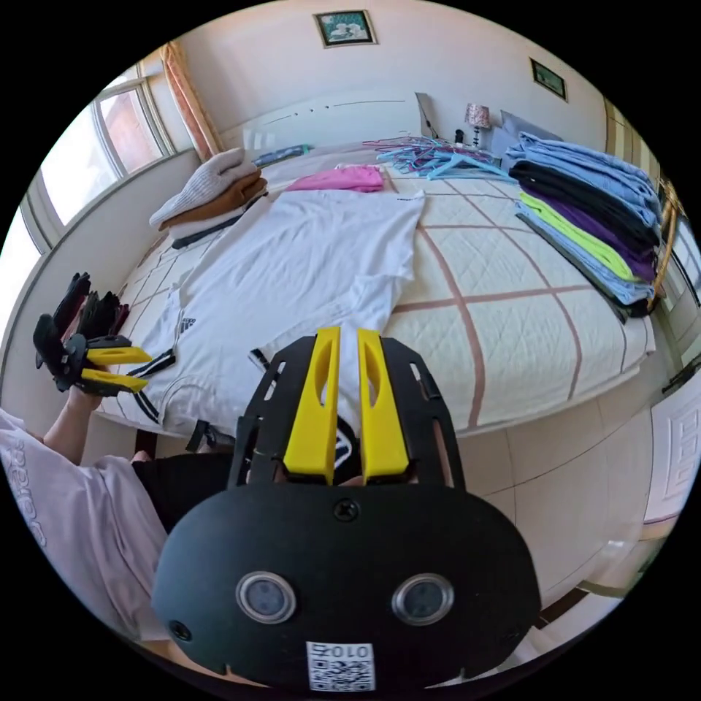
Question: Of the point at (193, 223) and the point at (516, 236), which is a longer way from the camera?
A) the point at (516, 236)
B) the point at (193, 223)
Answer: B

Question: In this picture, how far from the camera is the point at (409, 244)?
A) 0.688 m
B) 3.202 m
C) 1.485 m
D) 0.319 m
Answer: D

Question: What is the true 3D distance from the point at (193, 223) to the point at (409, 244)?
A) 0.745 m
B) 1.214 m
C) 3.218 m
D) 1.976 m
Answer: A

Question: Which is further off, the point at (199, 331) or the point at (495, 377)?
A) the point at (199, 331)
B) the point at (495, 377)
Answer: A

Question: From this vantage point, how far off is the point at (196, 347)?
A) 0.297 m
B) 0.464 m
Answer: A

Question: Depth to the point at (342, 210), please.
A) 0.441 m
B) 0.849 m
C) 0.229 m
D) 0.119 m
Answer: A

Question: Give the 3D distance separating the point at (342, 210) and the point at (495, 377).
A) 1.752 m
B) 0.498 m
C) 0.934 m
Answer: B

